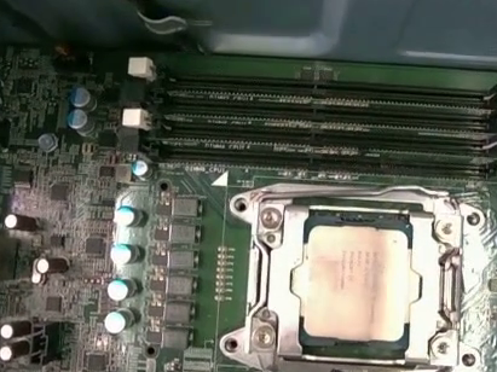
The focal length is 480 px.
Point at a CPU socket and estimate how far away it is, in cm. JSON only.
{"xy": [356, 277], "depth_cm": 18.6}
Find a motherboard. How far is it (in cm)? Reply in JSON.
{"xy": [235, 228], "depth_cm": 19.6}
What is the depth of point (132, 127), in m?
0.19
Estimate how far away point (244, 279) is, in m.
0.19
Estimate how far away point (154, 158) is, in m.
0.19
